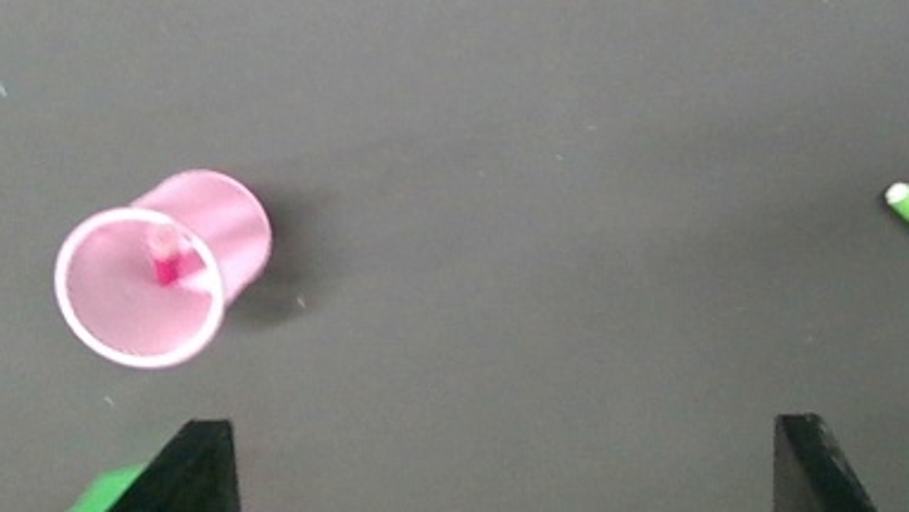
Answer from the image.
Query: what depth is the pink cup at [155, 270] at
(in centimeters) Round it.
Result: Along the camera's viewing axis, the pink cup at [155, 270] is 56 centimeters out.
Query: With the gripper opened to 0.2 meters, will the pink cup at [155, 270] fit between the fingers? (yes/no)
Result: yes
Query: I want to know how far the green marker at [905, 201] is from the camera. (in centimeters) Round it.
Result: From the viewpoint of this photo, the green marker at [905, 201] is 57 centimeters away.
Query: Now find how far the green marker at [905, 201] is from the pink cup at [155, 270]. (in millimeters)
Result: The real-world distance between the pink cup at [155, 270] and the green marker at [905, 201] is approximately 464 millimeters.
